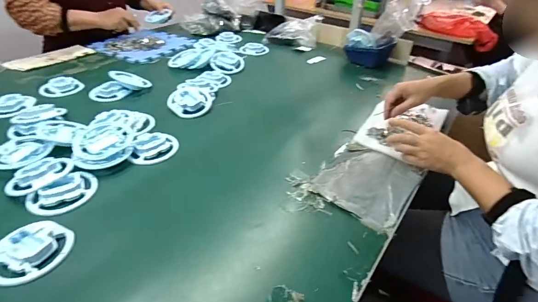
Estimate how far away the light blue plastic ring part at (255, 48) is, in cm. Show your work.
Edges: (239, 47), (269, 51)
Physical size: about 11.3 cm
Size in pixels = sqrt((269 - 239)^2 + (51 - 47)^2) = 30 px
Focal length: about 320 px
Distance from the camera = focal length * physical size / size in pixels = 320 * 11.3 / 30 = 120.5 cm
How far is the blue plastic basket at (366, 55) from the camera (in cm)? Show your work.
Edges: (343, 48), (395, 45)
Physical size: about 17.7 cm
Size in pixels = sqrt((395 - 343)^2 + (48 - 45)^2) = 52 px
Distance from the camera = focal length * physical size / size in pixels = 320 * 17.7 / 52 = 108.9 cm
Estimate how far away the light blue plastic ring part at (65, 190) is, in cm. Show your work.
Edges: (30, 212), (97, 179)
Physical size: about 12.4 cm
Size in pixels = sqrt((97 - 30)^2 + (212 - 179)^2) = 75 px
Distance from the camera = focal length * physical size / size in pixels = 320 * 12.4 / 75 = 52.9 cm
